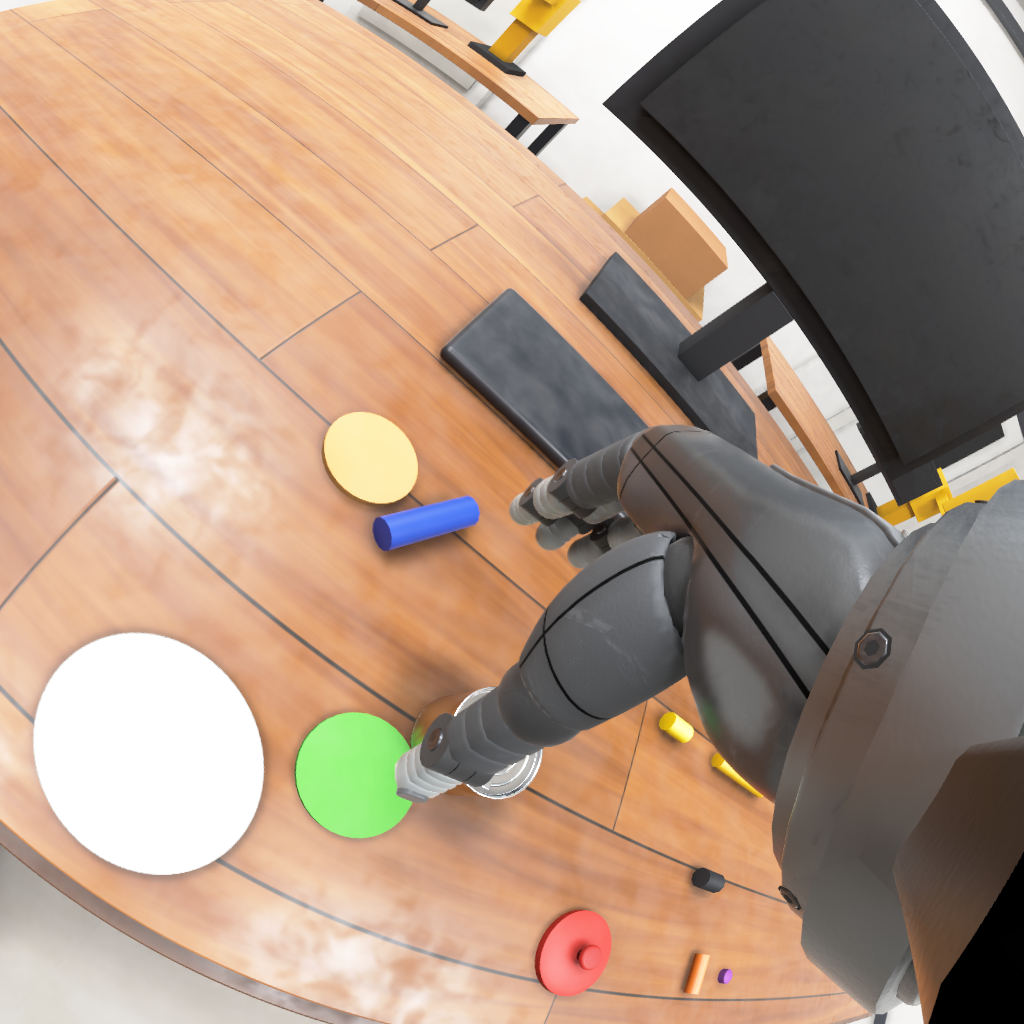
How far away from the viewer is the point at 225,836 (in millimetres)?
201

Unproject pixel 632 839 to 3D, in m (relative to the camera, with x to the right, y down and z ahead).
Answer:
(0.104, 0.283, 0.372)

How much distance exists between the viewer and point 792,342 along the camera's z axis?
282.4 cm

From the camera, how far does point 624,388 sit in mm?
669

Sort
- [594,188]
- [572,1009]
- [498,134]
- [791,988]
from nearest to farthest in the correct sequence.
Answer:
[572,1009], [791,988], [498,134], [594,188]

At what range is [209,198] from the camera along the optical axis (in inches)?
14.03

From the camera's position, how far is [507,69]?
1655mm

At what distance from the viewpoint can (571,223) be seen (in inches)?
32.91

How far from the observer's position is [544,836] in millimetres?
326

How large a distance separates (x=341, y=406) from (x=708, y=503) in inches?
13.55

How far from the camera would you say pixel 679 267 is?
2.15m

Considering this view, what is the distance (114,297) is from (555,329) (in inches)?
19.47

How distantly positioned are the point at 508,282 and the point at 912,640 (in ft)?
2.10

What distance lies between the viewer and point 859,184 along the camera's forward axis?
488 millimetres

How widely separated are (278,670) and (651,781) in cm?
33.8

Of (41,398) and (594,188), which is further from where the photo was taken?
(594,188)

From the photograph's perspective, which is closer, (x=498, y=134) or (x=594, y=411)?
(x=594, y=411)

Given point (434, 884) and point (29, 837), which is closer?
point (29, 837)

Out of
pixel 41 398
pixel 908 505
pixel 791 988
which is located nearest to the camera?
pixel 41 398

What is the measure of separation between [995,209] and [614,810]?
35.77 inches

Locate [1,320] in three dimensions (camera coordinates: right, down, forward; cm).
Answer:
(-34.7, -13.0, 20.7)

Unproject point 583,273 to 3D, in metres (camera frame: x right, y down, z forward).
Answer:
(0.115, -0.383, 0.758)

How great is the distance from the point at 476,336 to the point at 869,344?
61.7cm
